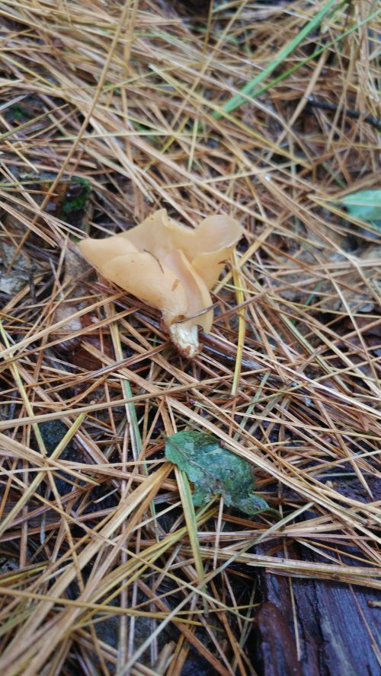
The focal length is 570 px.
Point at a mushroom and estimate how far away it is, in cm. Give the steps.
Pixel: (169, 268)
Opposite edges: (88, 237), (212, 286)
Size in pixels = sqrt((212 - 88)^2 + (286 - 237)^2) = 133 px
Actual size ≈ 4.8 cm
Distance = focal length * actual size / size in pixels = 570 * 4.8 / 133 = 20.6 cm
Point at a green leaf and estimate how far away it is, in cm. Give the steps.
Pixel: (214, 470)
Opposite edges: (171, 436), (264, 510)
Size in pixels = sqrt((264 - 171)^2 + (510 - 436)^2) = 119 px
Actual size ≈ 3.8 cm
Distance = focal length * actual size / size in pixels = 570 * 3.8 / 119 = 18.2 cm
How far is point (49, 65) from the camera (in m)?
0.246
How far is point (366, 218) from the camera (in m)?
0.261
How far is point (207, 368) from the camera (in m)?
0.204
